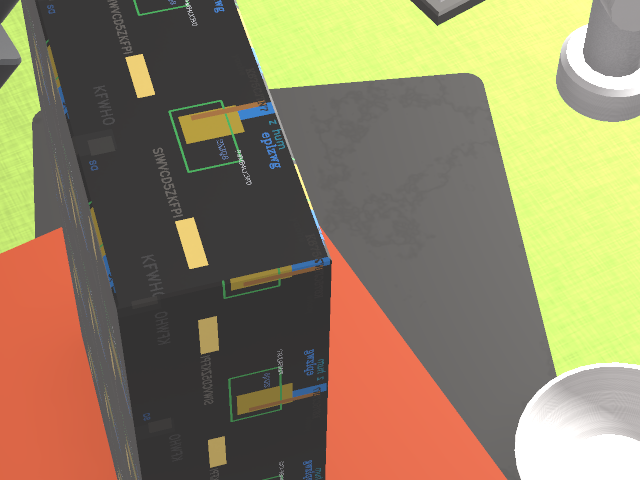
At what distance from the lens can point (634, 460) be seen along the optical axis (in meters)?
1.051

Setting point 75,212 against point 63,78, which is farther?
point 75,212

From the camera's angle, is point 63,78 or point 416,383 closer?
point 63,78

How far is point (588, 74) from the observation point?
1.211 metres

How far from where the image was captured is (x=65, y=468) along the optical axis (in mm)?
715

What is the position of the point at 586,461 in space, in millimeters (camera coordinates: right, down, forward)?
(168, 140, 1050)

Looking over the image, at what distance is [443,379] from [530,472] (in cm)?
9.9

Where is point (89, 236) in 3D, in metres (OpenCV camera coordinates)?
(-0.066, -0.001, 0.475)

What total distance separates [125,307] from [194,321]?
0.071 ft

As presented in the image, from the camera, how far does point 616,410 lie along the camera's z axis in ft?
3.480

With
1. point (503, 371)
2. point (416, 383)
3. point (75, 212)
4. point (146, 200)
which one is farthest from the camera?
point (503, 371)

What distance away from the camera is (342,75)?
1.255m

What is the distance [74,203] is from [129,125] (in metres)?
0.077

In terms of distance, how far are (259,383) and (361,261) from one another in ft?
2.248

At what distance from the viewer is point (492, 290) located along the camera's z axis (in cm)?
113.4

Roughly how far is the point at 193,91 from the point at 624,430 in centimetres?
66.2

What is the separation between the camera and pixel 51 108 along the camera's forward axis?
1.758 ft

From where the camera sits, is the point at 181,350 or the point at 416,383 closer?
the point at 181,350

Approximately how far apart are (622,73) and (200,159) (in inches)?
31.75

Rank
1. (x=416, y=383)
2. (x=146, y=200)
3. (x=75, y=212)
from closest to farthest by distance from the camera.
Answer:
(x=146, y=200), (x=75, y=212), (x=416, y=383)

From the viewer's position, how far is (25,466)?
2.346ft

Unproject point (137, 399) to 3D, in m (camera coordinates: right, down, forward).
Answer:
(-0.050, 0.043, 0.453)

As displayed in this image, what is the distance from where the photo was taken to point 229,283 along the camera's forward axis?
0.423 m
